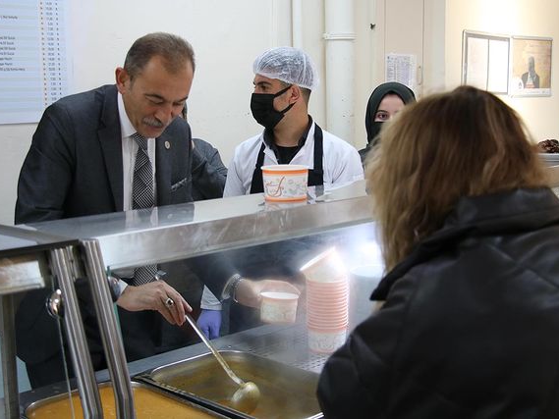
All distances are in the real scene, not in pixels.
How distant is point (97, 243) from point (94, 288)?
0.09 metres

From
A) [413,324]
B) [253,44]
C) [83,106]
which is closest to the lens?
[413,324]

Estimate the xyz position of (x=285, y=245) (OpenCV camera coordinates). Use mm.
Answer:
(16, 100, 1927)

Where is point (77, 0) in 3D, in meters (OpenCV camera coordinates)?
(-0.94, -0.97, 3.28)

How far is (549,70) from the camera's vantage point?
686cm

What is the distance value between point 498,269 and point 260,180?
207 centimetres

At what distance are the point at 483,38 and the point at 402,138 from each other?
17.0ft

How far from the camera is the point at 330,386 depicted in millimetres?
1146

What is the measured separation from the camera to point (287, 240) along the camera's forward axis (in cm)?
186

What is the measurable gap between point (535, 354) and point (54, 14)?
9.14 feet

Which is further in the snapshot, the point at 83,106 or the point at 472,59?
the point at 472,59

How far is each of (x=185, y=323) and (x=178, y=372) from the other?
0.14m

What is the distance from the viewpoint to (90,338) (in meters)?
1.34

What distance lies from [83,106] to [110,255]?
109cm

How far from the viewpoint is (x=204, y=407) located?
1.68m

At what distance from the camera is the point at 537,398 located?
3.37ft

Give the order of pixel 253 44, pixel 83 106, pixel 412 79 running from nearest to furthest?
pixel 83 106, pixel 253 44, pixel 412 79

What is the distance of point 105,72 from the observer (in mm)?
3406

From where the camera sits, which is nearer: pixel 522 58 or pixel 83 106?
pixel 83 106

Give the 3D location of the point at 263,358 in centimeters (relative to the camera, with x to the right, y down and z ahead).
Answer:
(-4, 43, 200)

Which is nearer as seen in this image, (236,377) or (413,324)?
(413,324)

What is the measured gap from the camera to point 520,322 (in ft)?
3.38

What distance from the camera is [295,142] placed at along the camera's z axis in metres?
3.17
